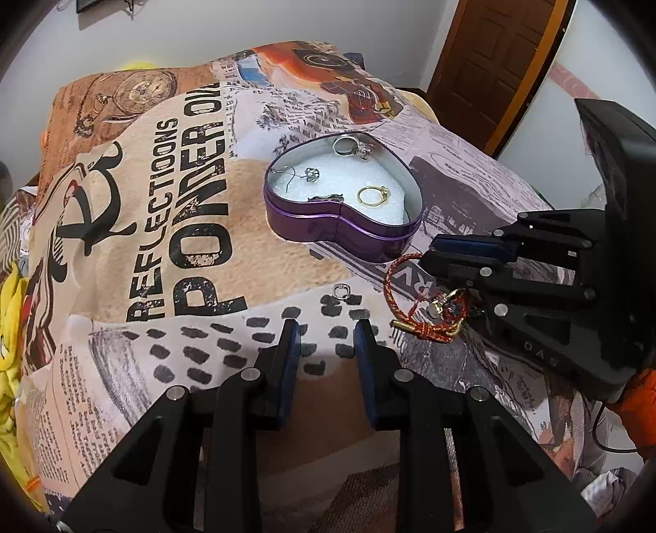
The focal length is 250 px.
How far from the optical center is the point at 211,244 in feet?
0.475

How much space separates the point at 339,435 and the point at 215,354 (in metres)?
0.067

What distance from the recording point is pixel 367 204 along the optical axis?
0.507 feet

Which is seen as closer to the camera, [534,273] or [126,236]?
[126,236]

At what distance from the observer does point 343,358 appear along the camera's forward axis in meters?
0.121

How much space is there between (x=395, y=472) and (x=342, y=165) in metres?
0.190

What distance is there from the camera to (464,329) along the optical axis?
13.4cm

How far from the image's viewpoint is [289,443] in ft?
0.263

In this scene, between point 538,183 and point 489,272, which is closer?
point 489,272

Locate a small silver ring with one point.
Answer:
(341,291)

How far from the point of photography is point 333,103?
0.254 meters

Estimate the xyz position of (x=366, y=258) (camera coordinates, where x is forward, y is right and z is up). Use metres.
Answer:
(0.158, 0.024, 0.003)

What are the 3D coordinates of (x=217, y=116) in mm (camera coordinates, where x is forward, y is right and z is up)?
(203, -112, 148)

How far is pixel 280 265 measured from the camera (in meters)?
0.151

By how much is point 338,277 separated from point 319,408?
77mm

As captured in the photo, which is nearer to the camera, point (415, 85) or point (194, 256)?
point (194, 256)

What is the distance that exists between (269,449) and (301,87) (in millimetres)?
511

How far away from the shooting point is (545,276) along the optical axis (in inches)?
6.03
